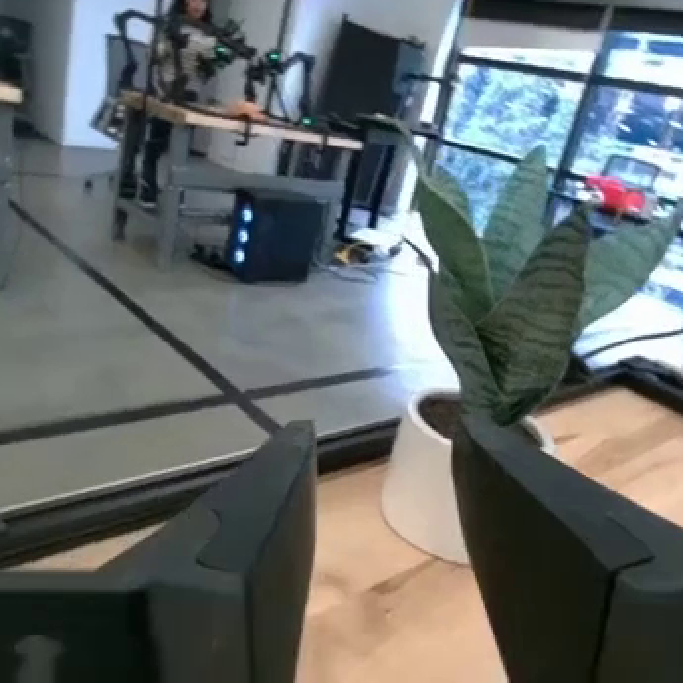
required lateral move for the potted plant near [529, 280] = Right
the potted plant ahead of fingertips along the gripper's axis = 20 centimeters
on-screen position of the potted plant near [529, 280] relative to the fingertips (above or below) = Above
